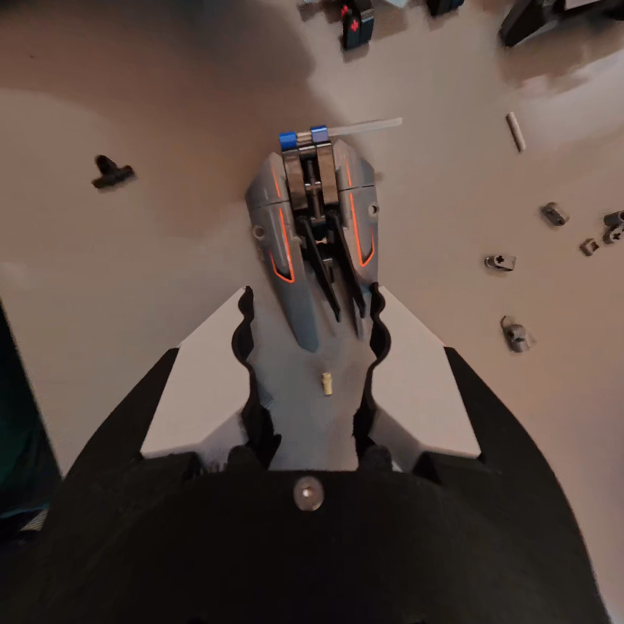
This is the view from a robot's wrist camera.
the spot at pixel (151, 188)/the spot at pixel (438, 444) farther from lens = The spot at pixel (151, 188).
measured depth of the spot at pixel (104, 391) = 162 millimetres.
the spot at pixel (131, 356) depth = 162 millimetres.
depth of the spot at pixel (589, 60) = 161 millimetres.
